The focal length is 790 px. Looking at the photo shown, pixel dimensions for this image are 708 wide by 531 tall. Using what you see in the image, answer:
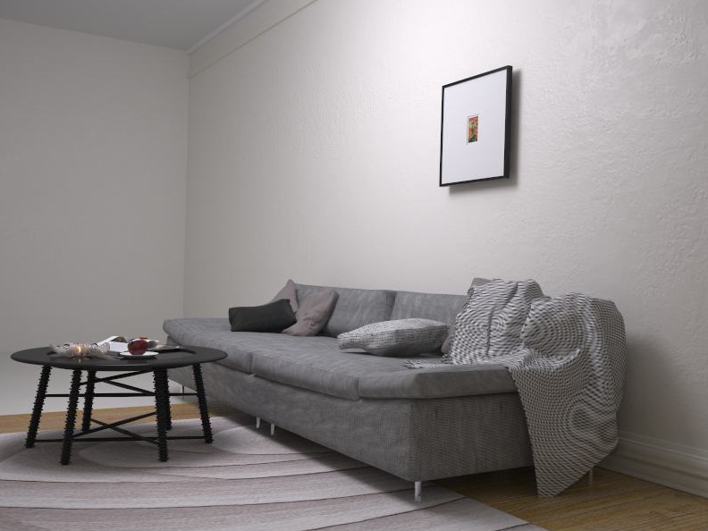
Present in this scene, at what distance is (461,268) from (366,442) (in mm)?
1646

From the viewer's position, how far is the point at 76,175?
8.20 meters

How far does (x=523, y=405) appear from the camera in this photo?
2.94 metres

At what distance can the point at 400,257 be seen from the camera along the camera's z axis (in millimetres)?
4979

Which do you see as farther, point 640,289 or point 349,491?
point 640,289

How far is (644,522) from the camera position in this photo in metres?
2.68

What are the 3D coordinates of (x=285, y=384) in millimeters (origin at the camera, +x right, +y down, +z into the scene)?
(-318, 557, 3703)

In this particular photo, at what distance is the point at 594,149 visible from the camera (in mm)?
3577

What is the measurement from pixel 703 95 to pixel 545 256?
1.08 meters

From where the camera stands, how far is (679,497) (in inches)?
118

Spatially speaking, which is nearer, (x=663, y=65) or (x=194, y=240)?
(x=663, y=65)

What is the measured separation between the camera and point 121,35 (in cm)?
827

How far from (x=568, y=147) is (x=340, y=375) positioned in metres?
1.55

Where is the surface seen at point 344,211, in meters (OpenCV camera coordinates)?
(-0.06, -0.38, 5.63)

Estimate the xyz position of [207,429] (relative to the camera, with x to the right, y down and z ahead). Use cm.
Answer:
(-69, 78, 378)

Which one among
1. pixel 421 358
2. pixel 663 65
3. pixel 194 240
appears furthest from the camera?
pixel 194 240

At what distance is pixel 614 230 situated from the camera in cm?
346

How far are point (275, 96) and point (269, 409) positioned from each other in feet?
11.8

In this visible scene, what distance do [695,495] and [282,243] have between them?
13.6ft

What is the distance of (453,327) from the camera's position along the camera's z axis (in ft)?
11.8

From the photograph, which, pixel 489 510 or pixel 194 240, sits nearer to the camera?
pixel 489 510

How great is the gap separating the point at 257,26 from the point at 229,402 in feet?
13.2

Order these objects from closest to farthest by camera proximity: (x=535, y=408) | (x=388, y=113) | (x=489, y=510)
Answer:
(x=489, y=510) < (x=535, y=408) < (x=388, y=113)
